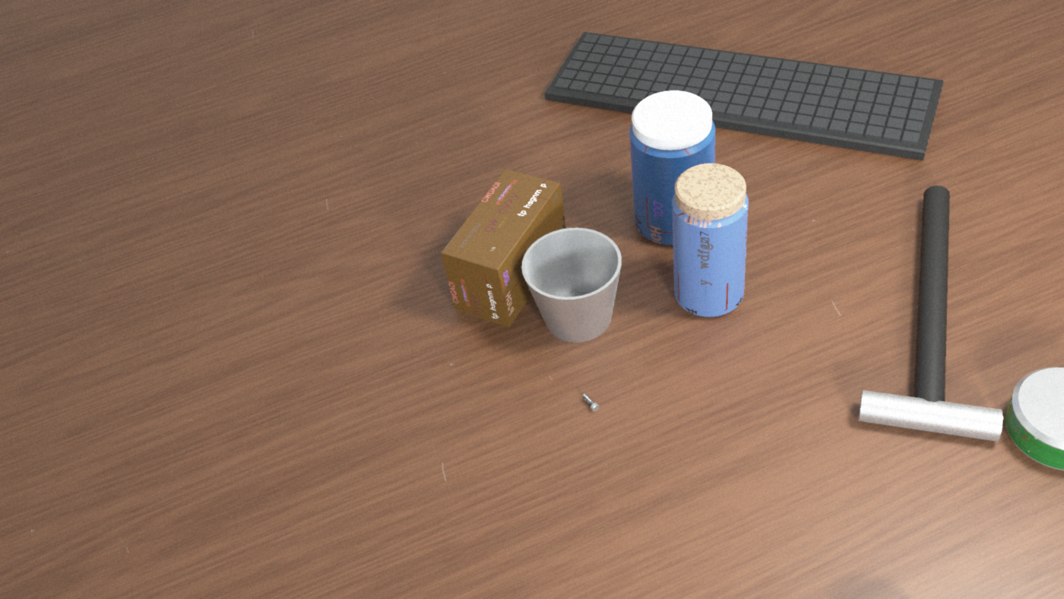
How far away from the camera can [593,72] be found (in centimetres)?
125.5

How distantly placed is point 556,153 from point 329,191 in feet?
0.858

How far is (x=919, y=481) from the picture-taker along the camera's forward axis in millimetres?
849

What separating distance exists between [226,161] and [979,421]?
2.849 ft

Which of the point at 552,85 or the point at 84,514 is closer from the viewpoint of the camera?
the point at 84,514

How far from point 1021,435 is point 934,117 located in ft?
1.403

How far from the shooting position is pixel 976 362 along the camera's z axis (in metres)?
0.922

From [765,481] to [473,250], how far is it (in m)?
0.335

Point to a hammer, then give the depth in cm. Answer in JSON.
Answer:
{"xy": [932, 347], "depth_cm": 90.7}

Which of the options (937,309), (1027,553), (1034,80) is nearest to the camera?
(1027,553)

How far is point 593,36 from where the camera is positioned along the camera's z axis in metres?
1.302

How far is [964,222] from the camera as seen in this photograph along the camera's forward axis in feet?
3.404

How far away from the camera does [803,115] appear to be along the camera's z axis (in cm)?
115.5

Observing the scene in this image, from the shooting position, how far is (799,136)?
1142mm

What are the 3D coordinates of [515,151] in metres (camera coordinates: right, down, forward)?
(-0.019, -0.169, 1.194)

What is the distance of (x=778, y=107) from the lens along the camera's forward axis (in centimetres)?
116.5

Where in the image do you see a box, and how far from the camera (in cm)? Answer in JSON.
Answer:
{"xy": [501, 245], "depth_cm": 97.4}

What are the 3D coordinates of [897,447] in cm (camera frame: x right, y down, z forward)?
(30.6, 12.4, 87.3)

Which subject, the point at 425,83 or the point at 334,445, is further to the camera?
the point at 425,83
